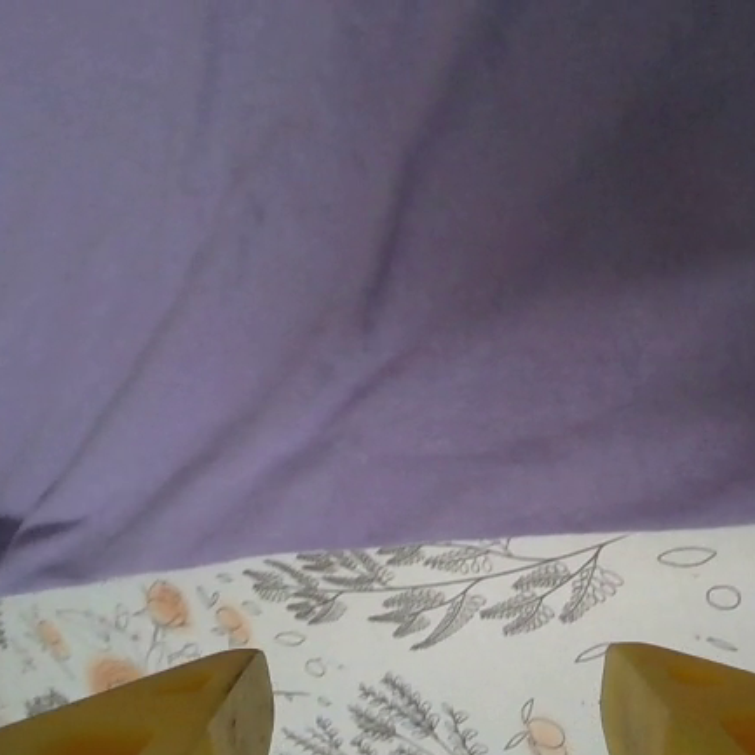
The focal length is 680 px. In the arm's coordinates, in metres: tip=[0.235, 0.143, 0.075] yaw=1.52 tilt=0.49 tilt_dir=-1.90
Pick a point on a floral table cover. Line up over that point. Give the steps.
Floral table cover: pixel (442, 611)
Where the gripper would land: (566, 501)
Offset right in the image ~ -0.030 m
Offset up in the image ~ -0.037 m
Image right, in the arm's axes = (cos(yaw), sin(yaw)) = (cos(1.52), sin(1.52)) = (0.051, 0.999)
Image up, in the arm's axes = (-sin(yaw), cos(yaw)) = (-0.999, 0.051)
Move = offset right * image right + offset up * image up = -0.030 * (0.051, 0.999) + (-0.037) * (-0.999, 0.051) = (0.035, -0.032) m
Goal = tip + move = (0.235, 0.143) + (0.035, -0.032) = (0.270, 0.111) m
Length of the move = sqrt(0.035**2 + (-0.032)**2) = 0.047 m
Lined up already (within 0.02 m)? 0.047 >= 0.02, so no
